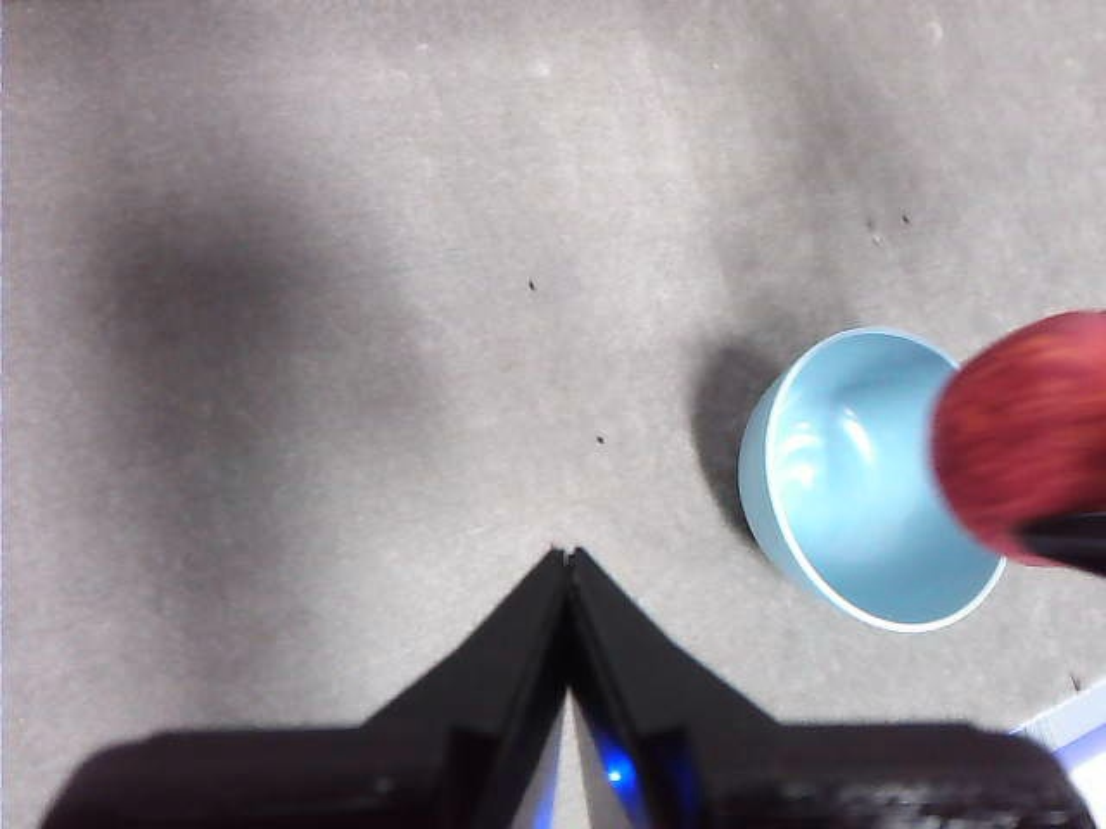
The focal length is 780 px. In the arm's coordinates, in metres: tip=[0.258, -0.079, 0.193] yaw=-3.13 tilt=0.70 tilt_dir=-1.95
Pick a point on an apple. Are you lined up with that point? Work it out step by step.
Apple: pixel (1023, 437)
Spot straight below the gripper: (419, 627)
Offset right in the picture ≈ 0.141 m
Offset up in the picture ≈ 0.047 m
Picture right, in the arm's axes = (cos(yaw), sin(yaw)) = (cos(-3.13), sin(-3.13)) = (-1.000, -0.012)
Picture up, in the arm's axes = (-sin(yaw), cos(yaw)) = (0.012, -1.000)
Move = offset right · picture right + offset up · picture up = 0.141 · (-1.000, -0.012) + 0.047 · (0.012, -1.000) = (-0.140, -0.049) m
Goal = tip + move = (0.258, -0.079) + (-0.140, -0.049) = (0.118, -0.128) m
Distance to move = √((-0.140)² + (-0.049)²) = 0.148 m
Lined up (within 0.02 m)? 0.148 ≥ 0.02, so no
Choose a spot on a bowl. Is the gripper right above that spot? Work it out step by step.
Bowl: pixel (847, 486)
Spot straight below the gripper: (419, 627)
Offset right in the picture ≈ 0.198 m
Offset up in the picture ≈ 0.066 m
Picture right, in the arm's axes = (cos(yaw), sin(yaw)) = (cos(-3.13), sin(-3.13)) = (-1.000, -0.012)
Picture up, in the arm's axes = (-sin(yaw), cos(yaw)) = (0.012, -1.000)
Move = offset right · picture right + offset up · picture up = 0.198 · (-1.000, -0.012) + 0.066 · (0.012, -1.000) = (-0.197, -0.068) m
Goal = tip + move = (0.258, -0.079) + (-0.197, -0.068) = (0.061, -0.147) m
Distance to move = √((-0.197)² + (-0.068)²) = 0.208 m
Lined up (within 0.02 m)? 0.208 ≥ 0.02, so no
